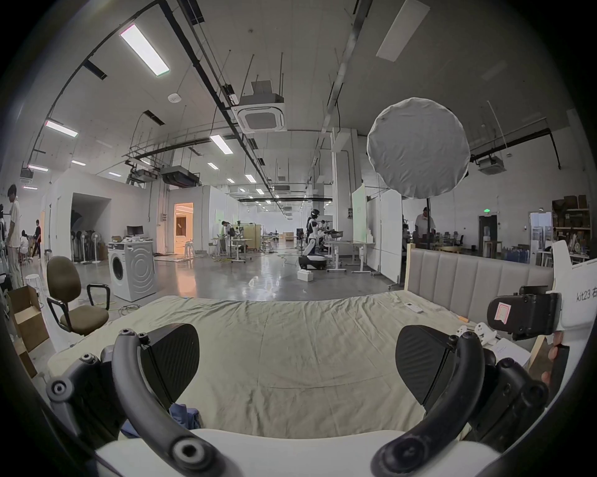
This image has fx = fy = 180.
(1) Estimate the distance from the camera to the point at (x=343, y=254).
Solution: 19.7 feet.
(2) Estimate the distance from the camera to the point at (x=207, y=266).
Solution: 15.7 feet.
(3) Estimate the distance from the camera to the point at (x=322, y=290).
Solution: 9.5 feet.
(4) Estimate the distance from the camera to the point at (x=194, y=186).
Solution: 21.9 feet.
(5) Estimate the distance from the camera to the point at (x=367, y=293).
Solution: 8.6 feet.
